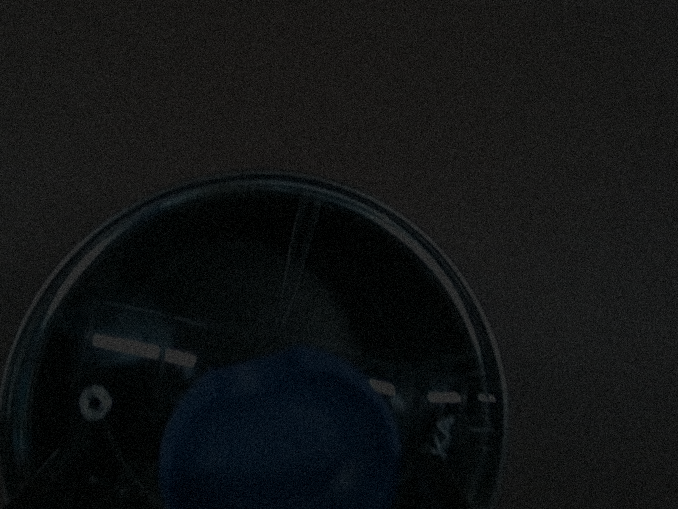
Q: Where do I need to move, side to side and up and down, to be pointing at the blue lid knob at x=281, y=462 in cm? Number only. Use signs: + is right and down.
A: (1, -2)
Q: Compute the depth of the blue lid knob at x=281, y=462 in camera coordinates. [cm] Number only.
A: 14
